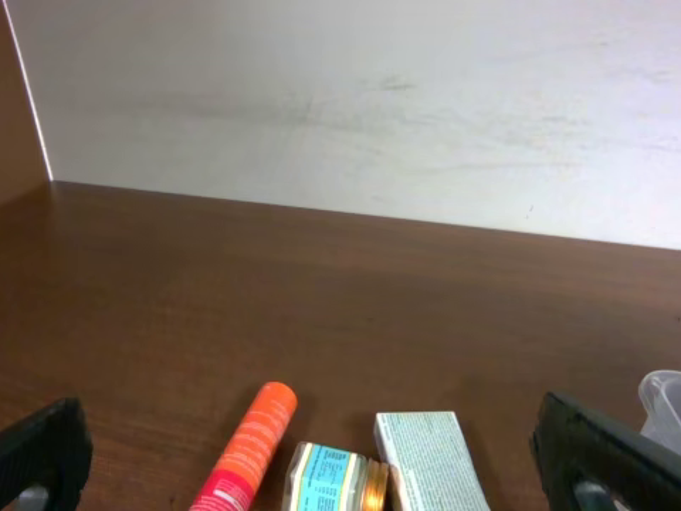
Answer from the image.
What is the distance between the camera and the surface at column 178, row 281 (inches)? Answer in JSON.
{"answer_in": 18.3}
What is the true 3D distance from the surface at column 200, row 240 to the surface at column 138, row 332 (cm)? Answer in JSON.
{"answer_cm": 17.9}
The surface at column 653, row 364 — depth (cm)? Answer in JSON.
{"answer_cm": 39.6}
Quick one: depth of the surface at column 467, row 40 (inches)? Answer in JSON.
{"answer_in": 20.6}
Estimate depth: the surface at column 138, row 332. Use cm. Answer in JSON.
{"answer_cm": 39.0}
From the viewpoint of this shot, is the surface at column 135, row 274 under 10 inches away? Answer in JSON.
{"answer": false}
